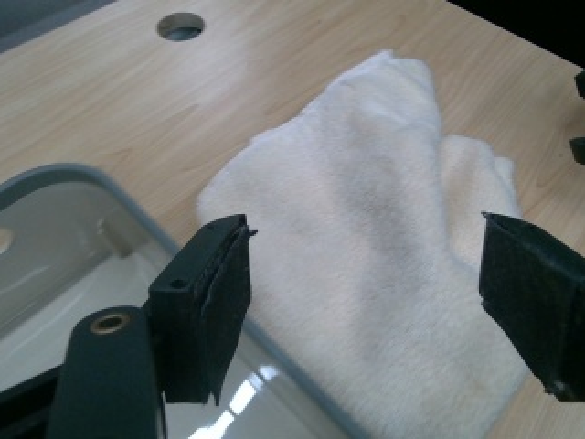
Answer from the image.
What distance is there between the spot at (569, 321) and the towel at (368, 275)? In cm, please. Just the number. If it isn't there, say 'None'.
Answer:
20.6
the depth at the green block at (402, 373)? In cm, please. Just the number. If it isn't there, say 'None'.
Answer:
None
